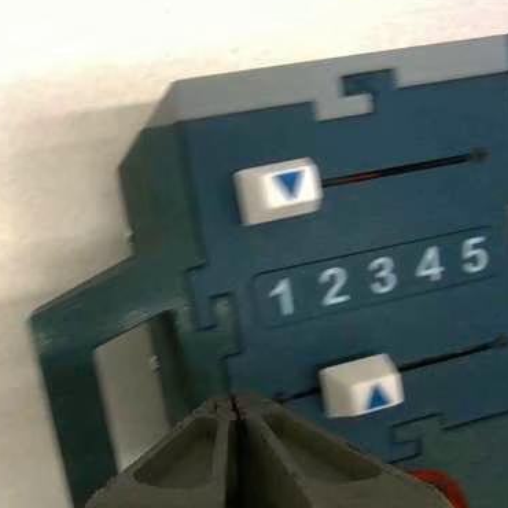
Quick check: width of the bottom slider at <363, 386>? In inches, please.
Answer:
I'd put it at 0.6 inches.
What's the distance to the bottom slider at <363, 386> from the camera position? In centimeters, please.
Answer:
Its depth is about 15.5 centimeters.
